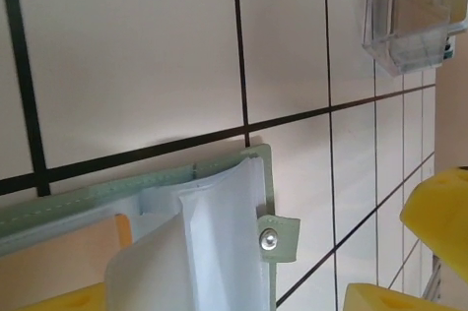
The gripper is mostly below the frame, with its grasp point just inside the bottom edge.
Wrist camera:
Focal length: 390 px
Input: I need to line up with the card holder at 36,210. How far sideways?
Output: Left by 54 mm.
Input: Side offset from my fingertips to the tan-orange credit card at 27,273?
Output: Left by 56 mm.
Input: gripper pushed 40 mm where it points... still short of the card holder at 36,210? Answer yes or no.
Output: No.
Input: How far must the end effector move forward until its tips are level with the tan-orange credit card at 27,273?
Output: Approximately 10 mm.
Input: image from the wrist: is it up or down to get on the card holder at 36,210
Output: Up.
